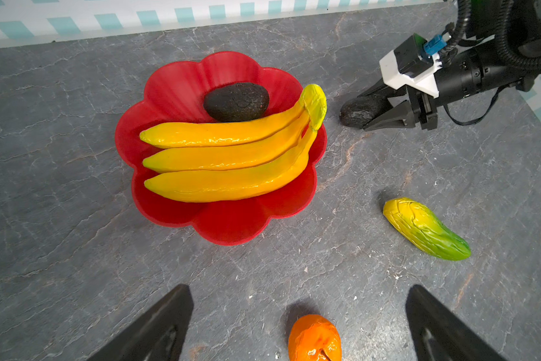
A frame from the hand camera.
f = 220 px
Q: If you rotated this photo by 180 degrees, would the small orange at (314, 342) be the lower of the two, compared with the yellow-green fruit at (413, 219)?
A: no
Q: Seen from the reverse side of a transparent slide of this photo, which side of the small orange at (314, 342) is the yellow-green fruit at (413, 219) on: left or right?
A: left
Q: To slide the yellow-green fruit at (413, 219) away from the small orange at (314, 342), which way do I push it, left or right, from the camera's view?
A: right
